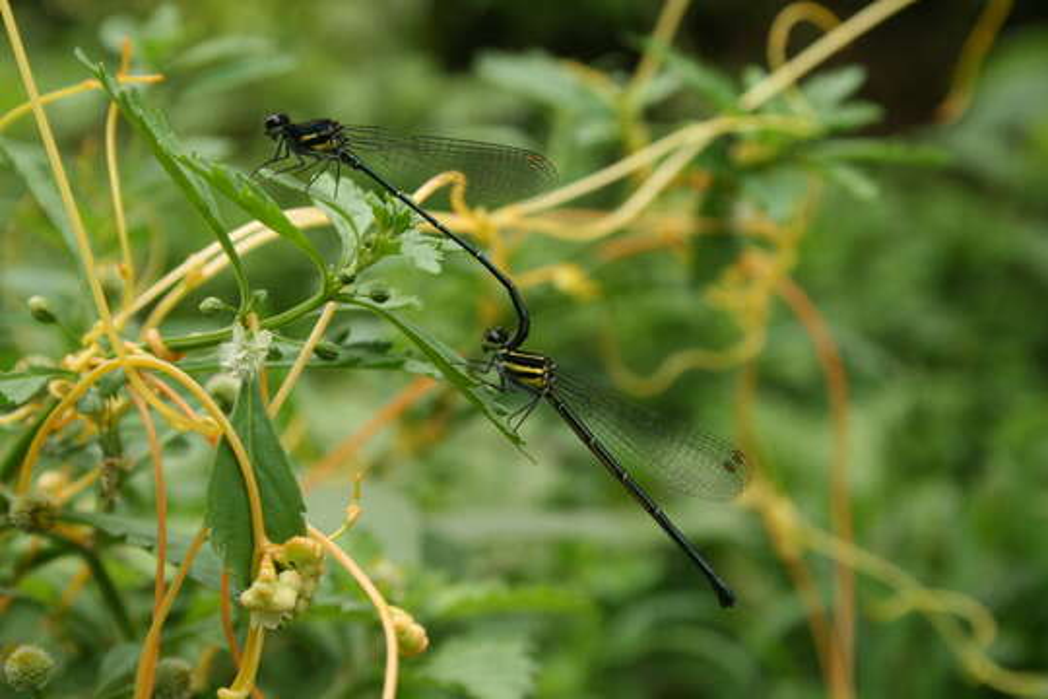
the mating damselfly pair len (centimetres): 7.9
the mating damselfly pair real width (centimetres): 2.3
